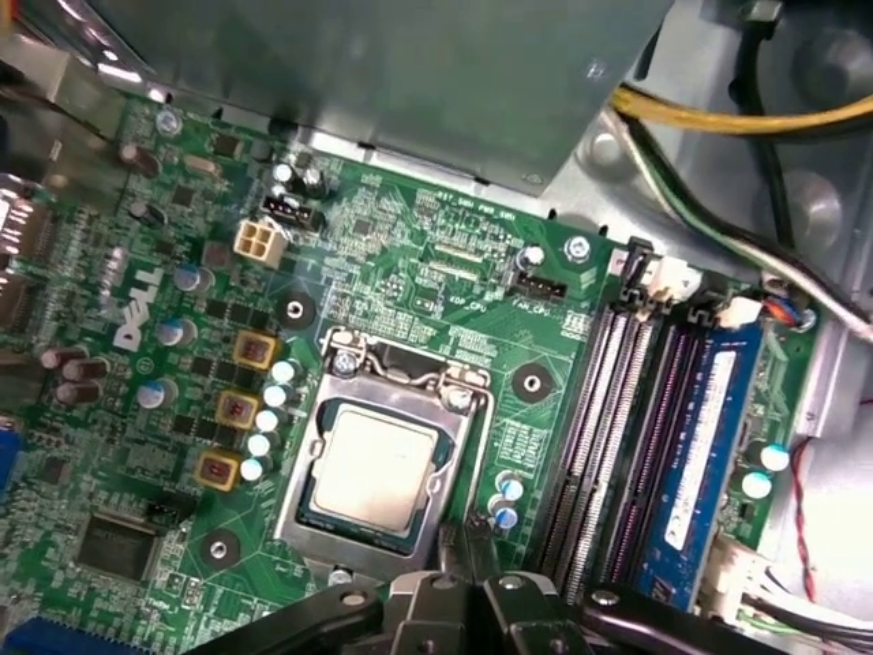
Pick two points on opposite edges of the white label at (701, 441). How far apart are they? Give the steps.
True size ≈ 5.4 cm
Opposite edges: (672, 547), (727, 352)
Size in the image = √((727 − 672)² + (547 − 352)²) = 203 px
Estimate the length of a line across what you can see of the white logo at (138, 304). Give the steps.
True size ≈ 2.4 cm
Opposite edges: (125, 348), (149, 272)
Size in the image = √((149 − 125)² + (348 − 272)²) = 80 px
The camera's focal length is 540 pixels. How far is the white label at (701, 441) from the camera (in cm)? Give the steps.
Distance = focal length × true size / size in the image = 540 × 5.4 / 203 = 14.4 cm
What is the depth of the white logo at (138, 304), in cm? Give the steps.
Distance = focal length × true size / size in the image = 540 × 2.4 / 80 = 16.2 cm
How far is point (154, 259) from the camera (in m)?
0.166
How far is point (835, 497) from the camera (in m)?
0.172
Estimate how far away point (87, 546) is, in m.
0.159
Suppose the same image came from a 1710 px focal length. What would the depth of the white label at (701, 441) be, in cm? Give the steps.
Distance = focal length × true size / size in the image = 1710 × 5.4 / 203 = 45.5 cm
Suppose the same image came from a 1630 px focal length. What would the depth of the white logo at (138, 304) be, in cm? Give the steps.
Distance = focal length × true size / size in the image = 1630 × 2.4 / 80 = 48.9 cm
